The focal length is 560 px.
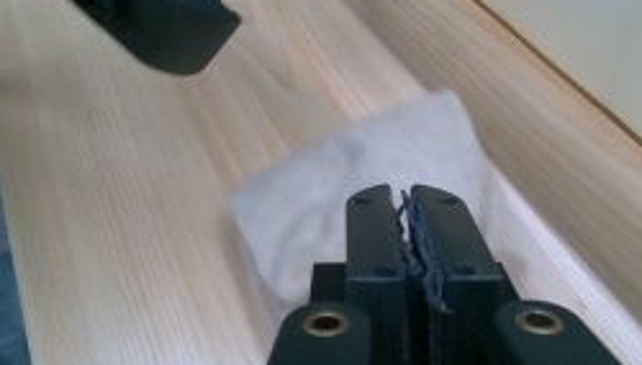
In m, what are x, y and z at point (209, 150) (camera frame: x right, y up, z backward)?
(-0.044, 0.013, -0.225)

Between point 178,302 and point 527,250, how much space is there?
0.116 meters

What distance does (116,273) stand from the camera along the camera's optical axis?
0.202m

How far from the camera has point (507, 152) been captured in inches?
7.64

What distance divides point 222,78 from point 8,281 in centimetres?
17.1

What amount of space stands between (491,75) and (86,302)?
0.561 ft

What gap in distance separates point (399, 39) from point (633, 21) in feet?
0.330

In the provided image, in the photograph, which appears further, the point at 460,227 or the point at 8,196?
the point at 8,196

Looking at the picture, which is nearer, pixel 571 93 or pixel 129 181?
pixel 571 93

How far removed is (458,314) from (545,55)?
0.549 ft

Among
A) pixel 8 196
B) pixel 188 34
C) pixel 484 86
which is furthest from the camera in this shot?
pixel 8 196

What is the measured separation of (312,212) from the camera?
0.630ft

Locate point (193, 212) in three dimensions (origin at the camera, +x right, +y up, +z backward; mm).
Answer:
(-47, -11, -209)

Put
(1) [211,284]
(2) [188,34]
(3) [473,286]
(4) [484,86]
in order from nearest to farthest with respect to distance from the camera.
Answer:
(3) [473,286] → (2) [188,34] → (1) [211,284] → (4) [484,86]

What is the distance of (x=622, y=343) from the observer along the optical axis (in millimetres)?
151

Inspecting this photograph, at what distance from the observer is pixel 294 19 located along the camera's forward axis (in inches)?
10.14

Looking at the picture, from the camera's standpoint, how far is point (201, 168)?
0.723ft

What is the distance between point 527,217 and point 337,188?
6.4 cm

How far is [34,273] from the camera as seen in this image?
211 mm

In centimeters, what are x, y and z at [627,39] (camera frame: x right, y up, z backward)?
(9.0, 4.2, -15.8)

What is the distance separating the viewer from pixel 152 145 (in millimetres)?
233

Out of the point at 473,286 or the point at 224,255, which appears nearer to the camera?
the point at 473,286

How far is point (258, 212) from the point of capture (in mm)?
199
